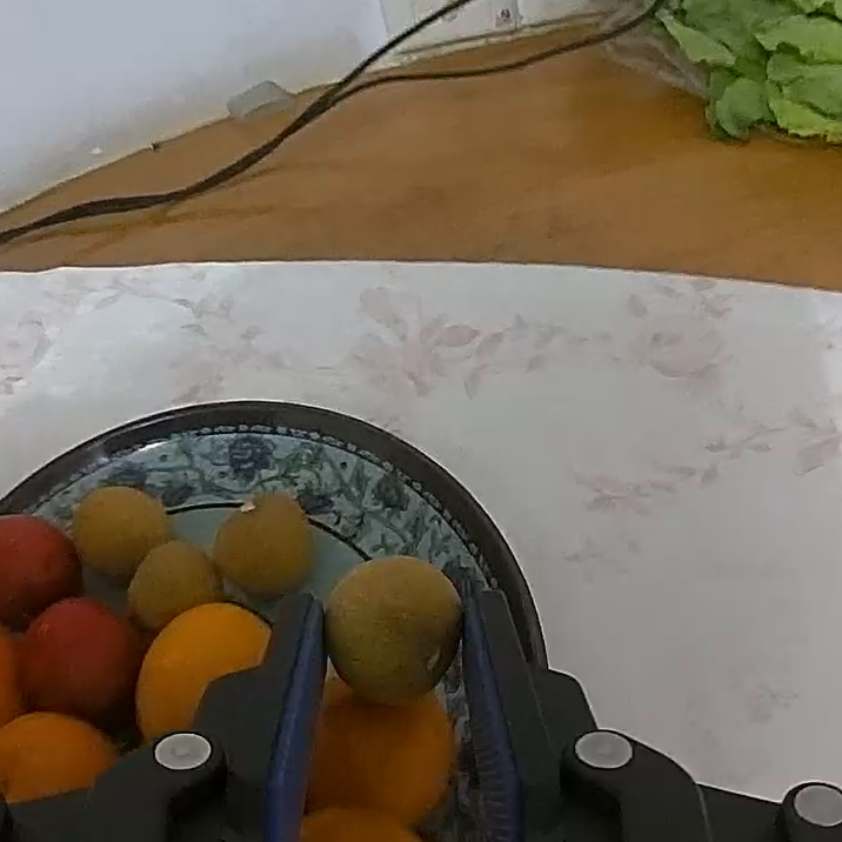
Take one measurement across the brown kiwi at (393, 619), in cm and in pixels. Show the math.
True size ≈ 2.5 cm
Endpoints: (393, 556), (393, 706)
Apparent size = 706 − 556 = 150 px
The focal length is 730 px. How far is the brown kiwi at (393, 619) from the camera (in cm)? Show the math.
Distance from the camera = focal length × true size / apparent size = 730 × 2.5 / 150 = 12.2 cm
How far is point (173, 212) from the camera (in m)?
0.349
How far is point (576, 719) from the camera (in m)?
0.084
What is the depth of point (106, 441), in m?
0.205
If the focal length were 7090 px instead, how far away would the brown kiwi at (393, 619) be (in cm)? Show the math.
Distance from the camera = focal length × true size / apparent size = 7090 × 2.5 / 150 = 118.2 cm
